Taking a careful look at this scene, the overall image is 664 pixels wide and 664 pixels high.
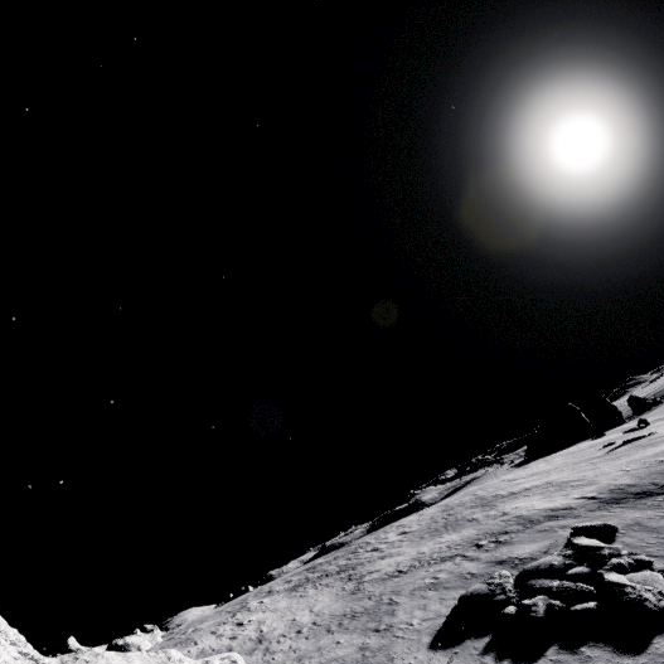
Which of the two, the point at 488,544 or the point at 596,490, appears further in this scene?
the point at 596,490

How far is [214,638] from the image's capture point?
1730 centimetres

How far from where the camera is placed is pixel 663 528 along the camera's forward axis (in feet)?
39.4

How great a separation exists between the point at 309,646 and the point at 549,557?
7999mm

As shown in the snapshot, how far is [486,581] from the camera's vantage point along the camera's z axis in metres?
11.1

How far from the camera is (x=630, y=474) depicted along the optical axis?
63.0ft

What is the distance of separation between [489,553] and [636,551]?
526cm

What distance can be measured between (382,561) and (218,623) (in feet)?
30.2

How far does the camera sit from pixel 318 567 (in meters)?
27.8

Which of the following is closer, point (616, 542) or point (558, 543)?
point (616, 542)

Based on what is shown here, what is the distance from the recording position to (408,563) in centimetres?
1834

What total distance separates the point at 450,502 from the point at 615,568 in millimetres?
27980

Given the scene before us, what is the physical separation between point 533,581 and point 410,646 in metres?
3.74

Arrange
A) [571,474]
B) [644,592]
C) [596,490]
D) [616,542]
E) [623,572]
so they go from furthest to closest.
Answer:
1. [571,474]
2. [596,490]
3. [616,542]
4. [623,572]
5. [644,592]

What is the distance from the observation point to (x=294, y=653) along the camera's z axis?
40.0 feet

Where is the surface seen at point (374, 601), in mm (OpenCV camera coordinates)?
(1601, 10098, 14256)

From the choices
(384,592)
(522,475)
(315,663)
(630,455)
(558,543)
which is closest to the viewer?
(315,663)

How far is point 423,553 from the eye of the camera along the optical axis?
19321 mm

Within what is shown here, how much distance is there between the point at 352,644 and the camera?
1104cm

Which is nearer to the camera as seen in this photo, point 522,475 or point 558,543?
point 558,543

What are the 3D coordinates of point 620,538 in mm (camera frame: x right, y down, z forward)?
(9072, 6564, 12160)

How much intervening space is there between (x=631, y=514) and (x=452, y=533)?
32.0ft

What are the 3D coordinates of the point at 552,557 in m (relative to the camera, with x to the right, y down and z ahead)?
(6.43, 6.64, 11.25)
